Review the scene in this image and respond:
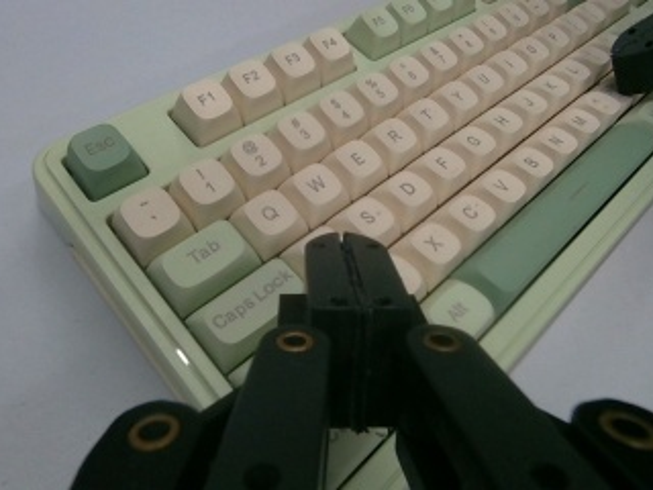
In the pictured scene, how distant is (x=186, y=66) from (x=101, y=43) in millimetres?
45

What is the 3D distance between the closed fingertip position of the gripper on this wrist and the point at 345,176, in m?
0.044

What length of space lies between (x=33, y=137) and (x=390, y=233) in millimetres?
148

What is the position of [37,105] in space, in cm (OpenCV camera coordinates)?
(-12.5, -6.0, 18.2)

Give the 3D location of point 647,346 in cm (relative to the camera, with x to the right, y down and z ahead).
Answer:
(11.3, 3.6, 16.4)

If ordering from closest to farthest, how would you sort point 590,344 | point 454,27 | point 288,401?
point 288,401 < point 590,344 < point 454,27

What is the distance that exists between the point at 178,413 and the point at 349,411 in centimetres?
3.1

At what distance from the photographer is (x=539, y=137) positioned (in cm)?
17.4

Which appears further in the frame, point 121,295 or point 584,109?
point 584,109

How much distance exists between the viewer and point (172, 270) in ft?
0.377

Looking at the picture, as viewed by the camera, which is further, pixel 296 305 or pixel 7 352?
pixel 7 352

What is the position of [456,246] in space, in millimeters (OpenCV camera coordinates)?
(39, 0, 137)

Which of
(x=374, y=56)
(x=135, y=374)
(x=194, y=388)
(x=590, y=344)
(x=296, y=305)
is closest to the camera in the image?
(x=296, y=305)

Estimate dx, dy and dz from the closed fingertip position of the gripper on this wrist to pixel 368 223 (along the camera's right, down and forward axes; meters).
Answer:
(0.011, -0.014, 0.022)

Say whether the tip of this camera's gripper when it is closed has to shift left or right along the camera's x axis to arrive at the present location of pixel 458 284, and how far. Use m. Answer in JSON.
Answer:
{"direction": "right", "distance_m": 0.037}

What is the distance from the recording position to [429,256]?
13.4cm

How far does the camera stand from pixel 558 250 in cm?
14.9

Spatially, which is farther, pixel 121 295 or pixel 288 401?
pixel 121 295

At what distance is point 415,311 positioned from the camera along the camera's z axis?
0.079 meters

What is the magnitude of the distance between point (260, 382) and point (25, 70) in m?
0.208

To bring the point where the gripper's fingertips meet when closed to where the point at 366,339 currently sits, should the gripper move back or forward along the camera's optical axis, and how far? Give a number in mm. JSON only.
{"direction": "back", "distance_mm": 37}

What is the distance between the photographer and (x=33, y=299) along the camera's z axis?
5.36 inches

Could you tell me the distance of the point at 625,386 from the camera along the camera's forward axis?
0.506ft

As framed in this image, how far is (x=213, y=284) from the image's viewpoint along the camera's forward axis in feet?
0.387

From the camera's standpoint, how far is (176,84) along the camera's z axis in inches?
7.91

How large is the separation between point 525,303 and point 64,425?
13.9cm

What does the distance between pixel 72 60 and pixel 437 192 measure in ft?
0.586
